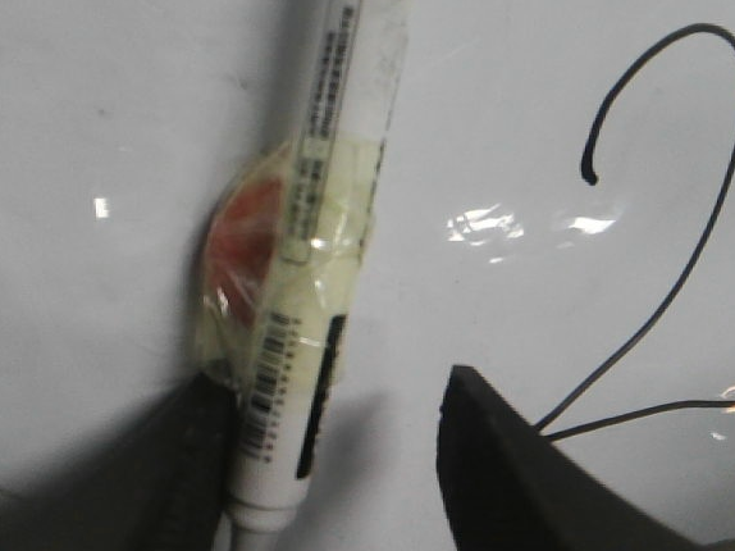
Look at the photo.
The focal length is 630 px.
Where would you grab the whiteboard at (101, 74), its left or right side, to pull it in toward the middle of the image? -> right
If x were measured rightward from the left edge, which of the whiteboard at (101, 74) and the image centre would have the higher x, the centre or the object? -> the centre
